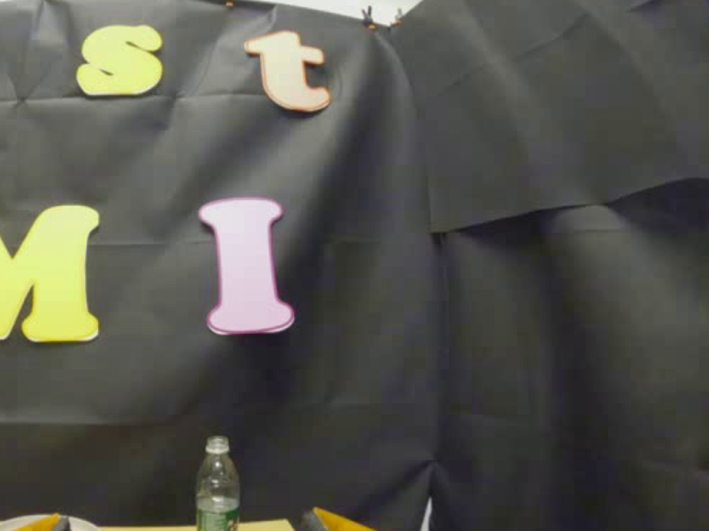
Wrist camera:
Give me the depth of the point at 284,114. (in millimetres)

~946 millimetres.

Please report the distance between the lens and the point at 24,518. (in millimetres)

~455 millimetres.

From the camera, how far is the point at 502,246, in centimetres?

~85.8 centimetres.

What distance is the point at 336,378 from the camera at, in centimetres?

~86.9 centimetres.

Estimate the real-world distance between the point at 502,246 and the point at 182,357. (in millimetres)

~650 millimetres.

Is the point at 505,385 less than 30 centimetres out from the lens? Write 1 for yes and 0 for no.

0

